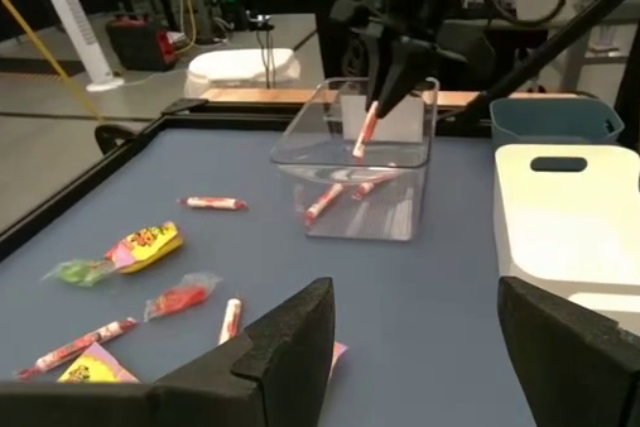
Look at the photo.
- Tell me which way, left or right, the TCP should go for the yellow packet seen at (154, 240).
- Left.
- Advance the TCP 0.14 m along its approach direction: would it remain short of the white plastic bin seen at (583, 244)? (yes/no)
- Yes.
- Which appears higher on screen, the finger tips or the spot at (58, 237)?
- The spot at (58, 237).
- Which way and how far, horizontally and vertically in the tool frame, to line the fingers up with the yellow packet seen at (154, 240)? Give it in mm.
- 251 mm left; 103 mm down.
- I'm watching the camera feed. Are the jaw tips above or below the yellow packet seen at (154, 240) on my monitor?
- Below.
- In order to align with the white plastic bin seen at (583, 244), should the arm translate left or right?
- Right.
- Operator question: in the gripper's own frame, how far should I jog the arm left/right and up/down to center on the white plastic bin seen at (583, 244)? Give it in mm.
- 200 mm right; 100 mm down.
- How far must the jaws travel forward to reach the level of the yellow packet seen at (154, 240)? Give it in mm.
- Approximately 309 mm.
